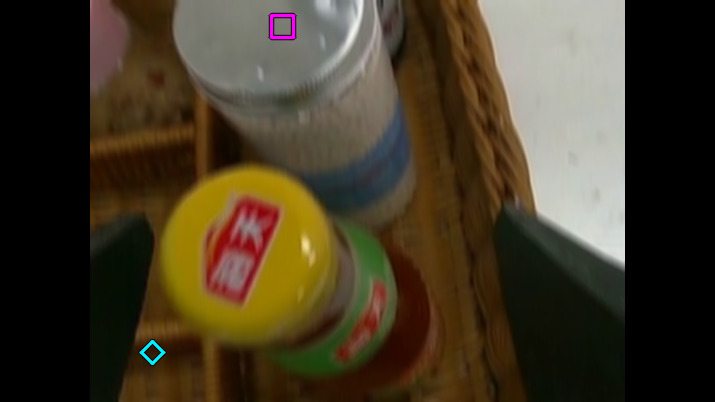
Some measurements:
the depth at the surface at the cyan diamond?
Depth: 294 millimeters.
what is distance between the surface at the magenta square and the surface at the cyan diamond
Close to 175 millimeters.
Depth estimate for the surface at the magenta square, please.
That's 183 millimeters.
